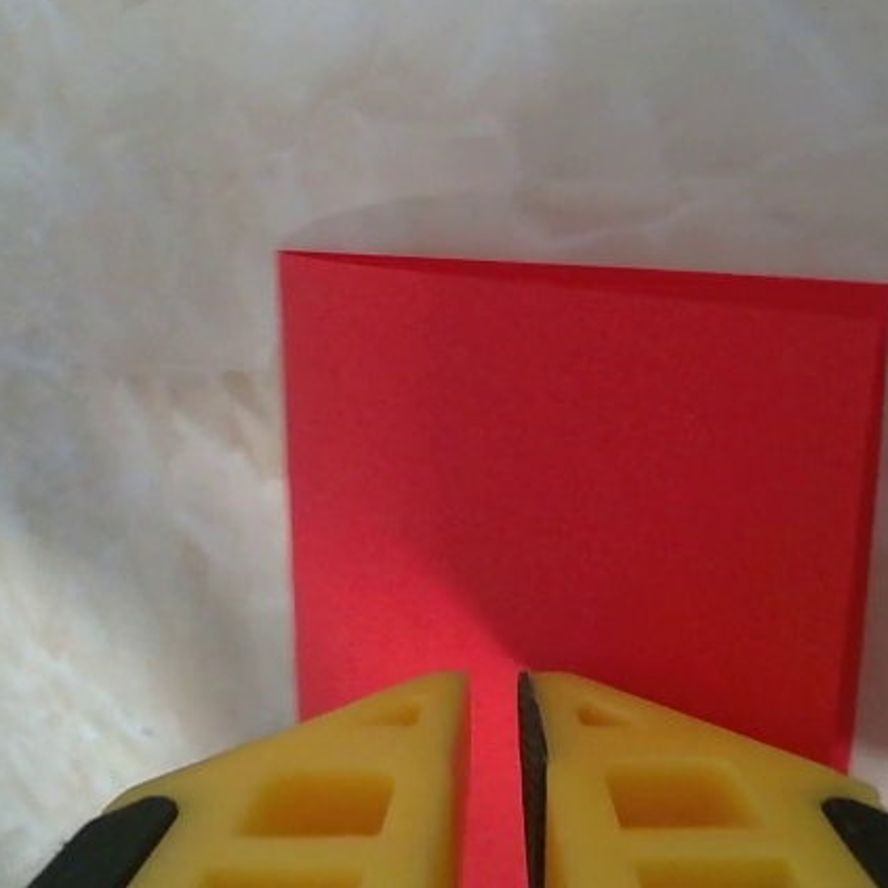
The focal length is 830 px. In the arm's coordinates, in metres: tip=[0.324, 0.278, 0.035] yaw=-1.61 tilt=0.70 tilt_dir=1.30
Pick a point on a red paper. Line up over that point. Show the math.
Red paper: pixel (592, 472)
Spot straight below the gripper: (601, 630)
Gap right in the image ~ -0.003 m
Gap up in the image ~ 0.022 m
Image right, in the arm's axes = (cos(yaw), sin(yaw)) = (cos(-1.61), sin(-1.61)) = (-0.039, -0.999)
Image up, in the arm's axes = (-sin(yaw), cos(yaw)) = (0.999, -0.039)
Move = gap right * image right + gap up * image up = -0.003 * (-0.039, -0.999) + 0.022 * (0.999, -0.039) = (0.022, 0.002) m
Target = tip + move = (0.324, 0.278) + (0.022, 0.002) = (0.346, 0.280) m
Distance to move = sqrt(0.022**2 + 0.002**2) = 0.022 m
Lined up before moving (within 0.02 m)? 0.022 >= 0.02, so no
